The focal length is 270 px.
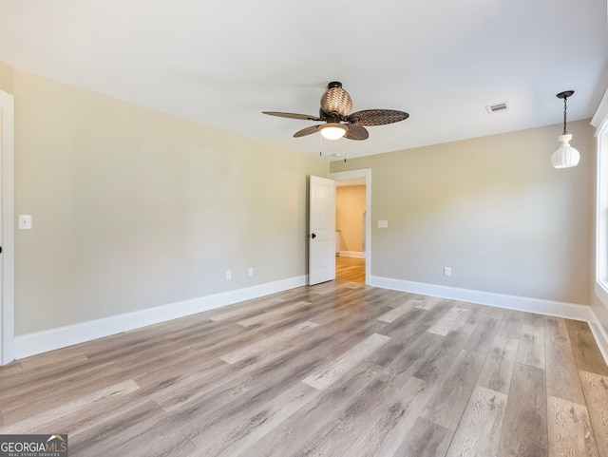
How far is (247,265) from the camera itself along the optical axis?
423 cm

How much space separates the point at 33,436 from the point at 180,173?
8.68 ft

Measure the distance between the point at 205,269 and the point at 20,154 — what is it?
2.13 metres

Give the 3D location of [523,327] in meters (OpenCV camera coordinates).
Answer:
(2.57, 1.15, 3.13)

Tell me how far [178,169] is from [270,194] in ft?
5.17

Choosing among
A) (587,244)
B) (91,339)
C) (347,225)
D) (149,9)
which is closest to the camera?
(149,9)

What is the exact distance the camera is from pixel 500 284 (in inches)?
153

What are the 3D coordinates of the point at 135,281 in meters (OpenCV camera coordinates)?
(-1.90, 0.60, 3.03)

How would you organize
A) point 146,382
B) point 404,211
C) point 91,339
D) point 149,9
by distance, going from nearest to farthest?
1. point 149,9
2. point 146,382
3. point 91,339
4. point 404,211

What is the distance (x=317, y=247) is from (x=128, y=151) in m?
3.46

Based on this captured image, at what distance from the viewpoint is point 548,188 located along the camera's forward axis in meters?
3.52

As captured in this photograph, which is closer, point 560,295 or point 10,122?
point 10,122

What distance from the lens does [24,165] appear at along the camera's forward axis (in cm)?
237

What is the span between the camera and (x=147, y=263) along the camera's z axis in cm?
313

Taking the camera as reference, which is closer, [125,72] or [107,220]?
[125,72]

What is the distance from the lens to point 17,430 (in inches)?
61.1

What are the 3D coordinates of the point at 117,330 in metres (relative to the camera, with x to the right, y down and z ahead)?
(-2.01, 1.10, 2.89)

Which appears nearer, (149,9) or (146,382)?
(149,9)

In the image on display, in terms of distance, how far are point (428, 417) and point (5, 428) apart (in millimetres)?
2528

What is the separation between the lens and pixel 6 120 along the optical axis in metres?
2.24

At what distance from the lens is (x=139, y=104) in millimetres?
3010

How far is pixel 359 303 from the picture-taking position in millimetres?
4039

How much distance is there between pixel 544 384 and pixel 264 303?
3123mm
